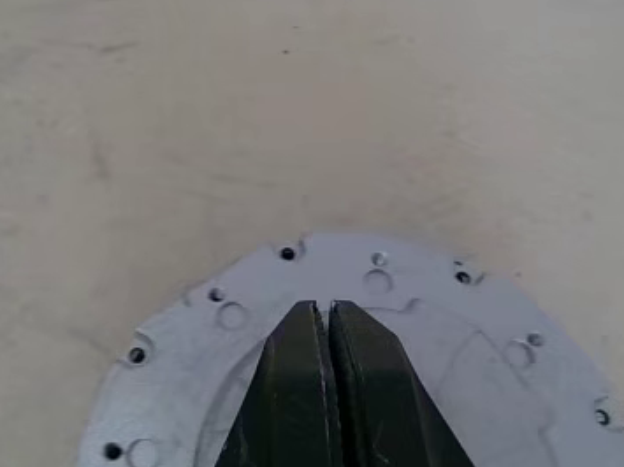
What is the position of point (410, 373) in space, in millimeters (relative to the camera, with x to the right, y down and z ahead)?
(11, 16, 80)

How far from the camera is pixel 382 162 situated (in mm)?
188

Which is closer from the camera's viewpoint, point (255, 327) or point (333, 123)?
point (255, 327)

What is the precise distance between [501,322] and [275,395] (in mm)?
60

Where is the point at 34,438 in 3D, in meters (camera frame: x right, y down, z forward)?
(-0.056, 0.042, 0.137)

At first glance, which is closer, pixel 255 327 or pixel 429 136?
pixel 255 327

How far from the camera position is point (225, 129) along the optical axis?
0.19 m

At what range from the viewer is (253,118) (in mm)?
190

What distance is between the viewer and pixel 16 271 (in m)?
0.15

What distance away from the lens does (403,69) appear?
209 mm

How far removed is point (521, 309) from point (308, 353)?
54mm

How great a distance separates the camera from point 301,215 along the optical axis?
176mm

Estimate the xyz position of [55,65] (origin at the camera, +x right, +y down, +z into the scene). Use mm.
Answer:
(-73, -48, 191)

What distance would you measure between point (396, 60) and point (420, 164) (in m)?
0.04

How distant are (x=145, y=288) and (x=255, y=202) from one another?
0.118 feet

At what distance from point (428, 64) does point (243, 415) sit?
15.9cm

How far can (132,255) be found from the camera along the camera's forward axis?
162mm

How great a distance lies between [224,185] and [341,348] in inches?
3.79

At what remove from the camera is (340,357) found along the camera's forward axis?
0.286 feet

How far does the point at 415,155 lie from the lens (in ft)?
0.63

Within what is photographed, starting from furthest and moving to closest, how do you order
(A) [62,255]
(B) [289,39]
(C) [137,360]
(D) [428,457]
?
(B) [289,39] → (A) [62,255] → (C) [137,360] → (D) [428,457]

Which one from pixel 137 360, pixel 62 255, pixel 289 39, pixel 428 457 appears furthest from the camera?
pixel 289 39
